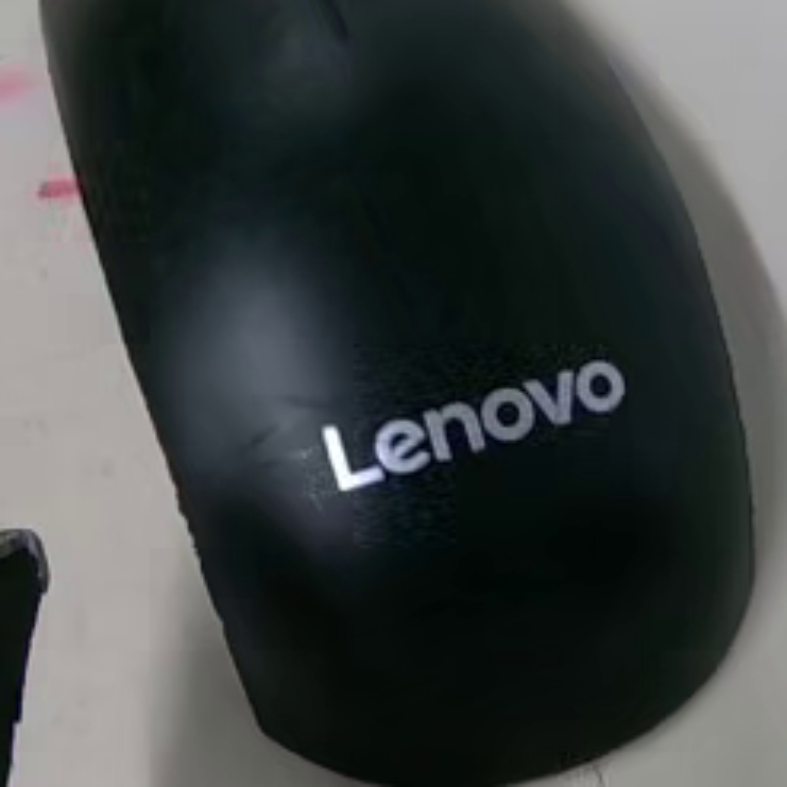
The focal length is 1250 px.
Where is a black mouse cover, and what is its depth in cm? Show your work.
Location: (406, 275)
Edges: (152, 410), (689, 229)
Size in the image = √((689 − 152)² + (410 − 229)²) = 567 px
Real size ≈ 5.1 cm
Depth = focal length × real size / size in the image = 1250 × 5.1 / 567 = 11.2 cm
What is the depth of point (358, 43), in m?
0.117
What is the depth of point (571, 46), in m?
0.125
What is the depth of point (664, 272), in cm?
11.0
